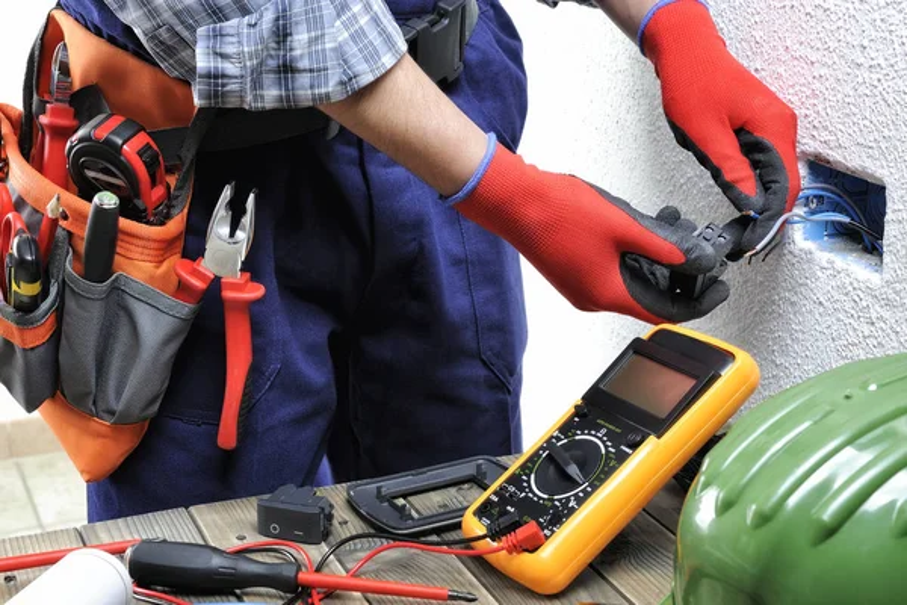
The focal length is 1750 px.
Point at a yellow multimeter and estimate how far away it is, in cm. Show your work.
Pixel: (611, 452)
Opposite edges: (493, 564), (726, 344)
Span in the image = sqrt((726 - 493)^2 + (564 - 344)^2) = 320 px
Actual span ≈ 19.2 cm
Distance from the camera = focal length * actual span / span in the image = 1750 * 19.2 / 320 = 105.0 cm
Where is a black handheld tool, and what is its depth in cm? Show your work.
Pixel: (204, 569)
Opposite edges: (124, 560), (297, 578)
Span in the image = sqrt((297 - 124)^2 + (578 - 560)^2) = 174 px
Actual span ≈ 9.9 cm
Distance from the camera = focal length * actual span / span in the image = 1750 * 9.9 / 174 = 99.6 cm
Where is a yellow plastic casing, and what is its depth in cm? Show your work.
Pixel: (625, 480)
Opposite edges: (510, 577), (755, 362)
Span in the image = sqrt((755 - 510)^2 + (577 - 362)^2) = 326 px
Actual span ≈ 19.2 cm
Distance from the camera = focal length * actual span / span in the image = 1750 * 19.2 / 326 = 103.1 cm
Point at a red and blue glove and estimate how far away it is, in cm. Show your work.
Pixel: (588, 241)
Opposite edges: (470, 180), (718, 304)
Span in the image = sqrt((718 - 470)^2 + (304 - 180)^2) = 277 px
Actual span ≈ 17.9 cm
Distance from the camera = focal length * actual span / span in the image = 1750 * 17.9 / 277 = 113.1 cm
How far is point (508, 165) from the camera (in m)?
1.126
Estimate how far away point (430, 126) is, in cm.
110.1
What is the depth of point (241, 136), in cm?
116.3
